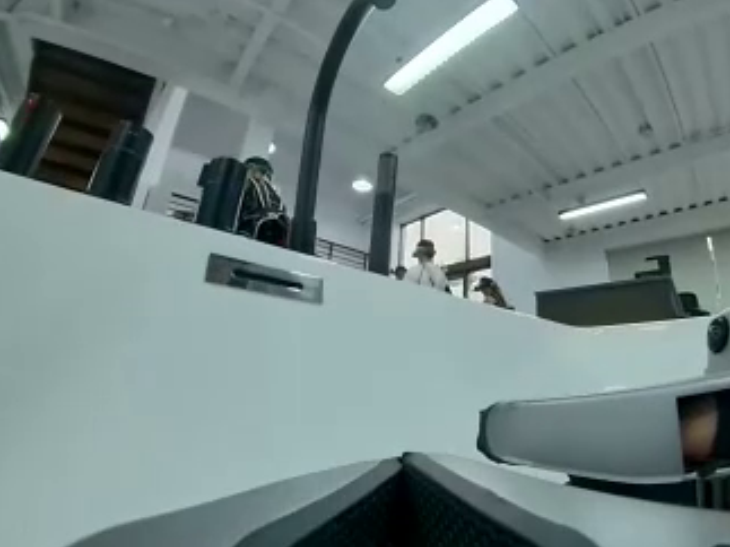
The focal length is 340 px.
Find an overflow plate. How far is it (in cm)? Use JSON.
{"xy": [261, 281], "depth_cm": 29.3}
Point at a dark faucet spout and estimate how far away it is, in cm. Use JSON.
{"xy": [322, 100], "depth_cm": 40.0}
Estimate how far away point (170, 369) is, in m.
0.230
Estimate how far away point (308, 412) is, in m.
0.299
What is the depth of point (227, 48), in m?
2.387
